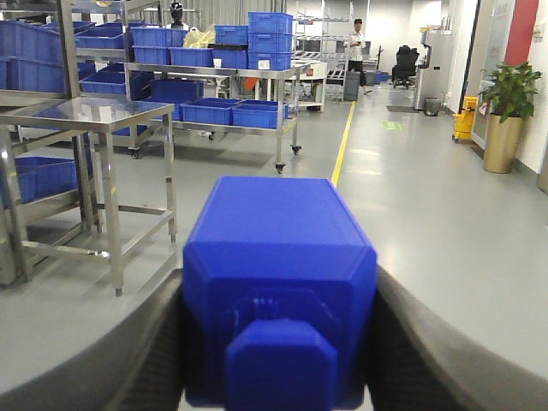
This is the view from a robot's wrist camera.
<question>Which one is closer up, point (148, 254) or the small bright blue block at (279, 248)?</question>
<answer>the small bright blue block at (279, 248)</answer>
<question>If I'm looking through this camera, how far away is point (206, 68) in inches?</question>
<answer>around 142.2 inches</answer>
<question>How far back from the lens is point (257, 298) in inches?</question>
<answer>around 3.5 inches</answer>
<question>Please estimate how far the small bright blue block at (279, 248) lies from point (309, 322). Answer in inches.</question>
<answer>around 0.7 inches</answer>
